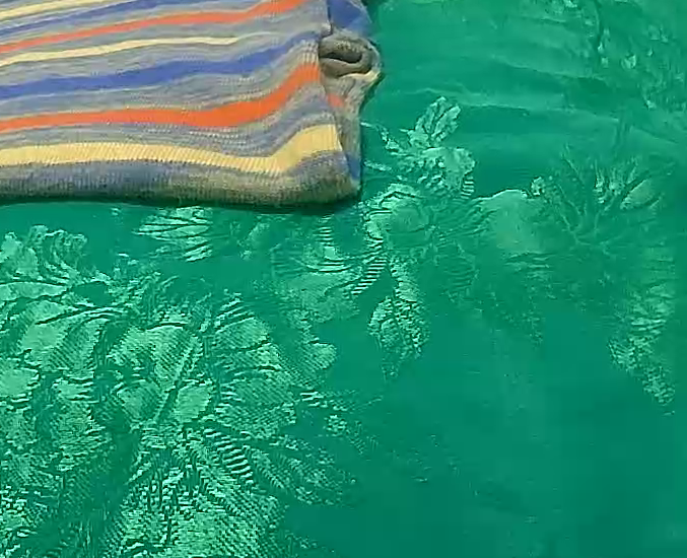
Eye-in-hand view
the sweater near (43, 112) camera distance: 190 millimeters.
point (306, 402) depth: 117 millimeters.
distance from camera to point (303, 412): 116 millimeters.
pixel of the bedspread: (590, 303)
